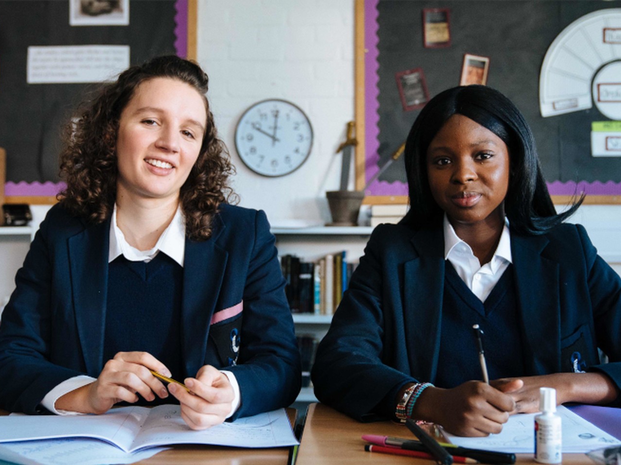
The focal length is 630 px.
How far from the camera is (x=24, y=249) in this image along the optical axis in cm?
334

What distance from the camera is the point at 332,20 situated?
3193mm

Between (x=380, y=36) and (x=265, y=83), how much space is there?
24.7 inches

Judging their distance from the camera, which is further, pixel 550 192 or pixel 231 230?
pixel 550 192

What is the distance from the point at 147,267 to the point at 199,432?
526 mm

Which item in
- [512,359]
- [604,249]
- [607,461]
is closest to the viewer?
[607,461]

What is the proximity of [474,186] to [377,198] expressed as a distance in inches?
73.5

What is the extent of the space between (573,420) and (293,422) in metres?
0.46

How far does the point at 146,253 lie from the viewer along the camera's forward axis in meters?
1.37

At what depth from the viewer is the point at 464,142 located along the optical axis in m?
1.29

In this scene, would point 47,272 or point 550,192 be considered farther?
point 550,192

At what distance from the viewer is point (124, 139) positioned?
1399 mm

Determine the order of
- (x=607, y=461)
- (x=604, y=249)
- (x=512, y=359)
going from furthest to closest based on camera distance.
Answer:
1. (x=604, y=249)
2. (x=512, y=359)
3. (x=607, y=461)

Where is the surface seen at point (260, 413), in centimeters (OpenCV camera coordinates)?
(-9, 32, 111)

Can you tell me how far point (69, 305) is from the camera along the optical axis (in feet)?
4.26

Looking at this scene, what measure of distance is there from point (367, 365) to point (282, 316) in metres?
0.27

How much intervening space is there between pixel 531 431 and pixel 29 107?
3.14 metres

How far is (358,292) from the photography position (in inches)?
52.7

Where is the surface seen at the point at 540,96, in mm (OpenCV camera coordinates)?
(1146, -681, 3083)

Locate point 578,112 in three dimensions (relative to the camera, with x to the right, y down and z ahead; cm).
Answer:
(133, -60, 306)

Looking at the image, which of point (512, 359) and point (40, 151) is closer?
point (512, 359)

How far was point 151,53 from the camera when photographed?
10.7ft

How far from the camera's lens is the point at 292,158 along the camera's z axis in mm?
3204
